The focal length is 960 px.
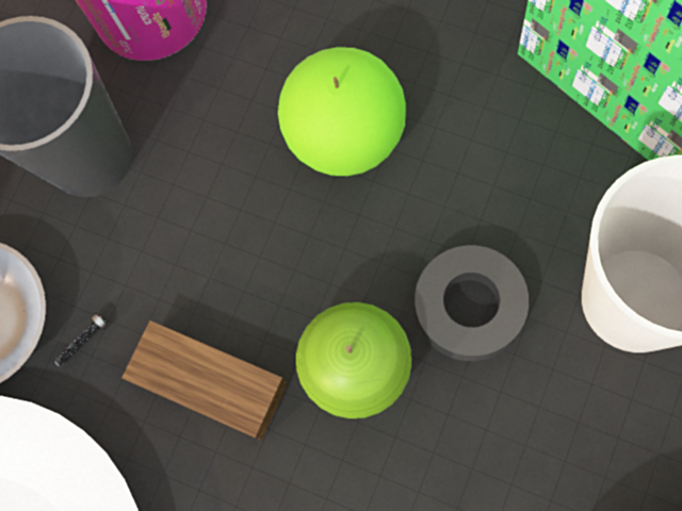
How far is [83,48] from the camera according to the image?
0.501 meters

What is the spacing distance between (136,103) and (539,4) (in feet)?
0.842

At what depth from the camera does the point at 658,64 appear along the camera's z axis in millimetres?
483

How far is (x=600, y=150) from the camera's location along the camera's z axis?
57.5 centimetres

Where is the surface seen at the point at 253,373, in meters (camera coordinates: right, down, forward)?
(-0.049, 0.066, 0.534)

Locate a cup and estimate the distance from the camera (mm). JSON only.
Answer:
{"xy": [37, 97], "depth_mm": 568}

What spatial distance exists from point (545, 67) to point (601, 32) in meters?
0.082

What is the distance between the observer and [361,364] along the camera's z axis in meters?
0.496

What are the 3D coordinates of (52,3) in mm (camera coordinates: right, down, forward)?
(-190, -166, 634)

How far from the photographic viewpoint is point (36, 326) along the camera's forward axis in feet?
1.830

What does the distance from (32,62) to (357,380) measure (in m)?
0.256

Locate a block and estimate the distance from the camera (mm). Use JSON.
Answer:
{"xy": [206, 380], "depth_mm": 535}

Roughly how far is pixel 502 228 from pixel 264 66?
18.3 cm

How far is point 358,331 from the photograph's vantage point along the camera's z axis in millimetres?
501

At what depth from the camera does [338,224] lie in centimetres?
57.7

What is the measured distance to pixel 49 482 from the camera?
54.4cm
